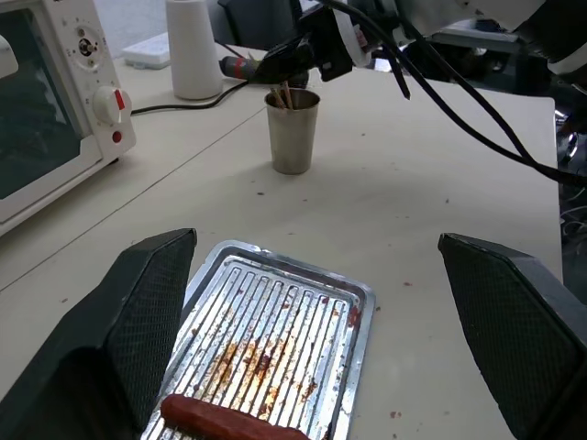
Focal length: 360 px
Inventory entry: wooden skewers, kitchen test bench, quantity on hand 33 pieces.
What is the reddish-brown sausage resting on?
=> A ridged metal tray
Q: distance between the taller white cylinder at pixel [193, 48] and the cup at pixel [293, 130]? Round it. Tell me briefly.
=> My estimate is 27 cm.
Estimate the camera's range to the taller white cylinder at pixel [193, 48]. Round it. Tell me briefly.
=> Depth: 53 cm.
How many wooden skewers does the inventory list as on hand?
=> The inventory lists 33 pieces on hand.
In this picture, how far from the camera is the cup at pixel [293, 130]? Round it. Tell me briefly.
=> I'd estimate 38 cm.
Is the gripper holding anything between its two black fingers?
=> No, it isn't gripping anything
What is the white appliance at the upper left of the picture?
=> A toaster oven
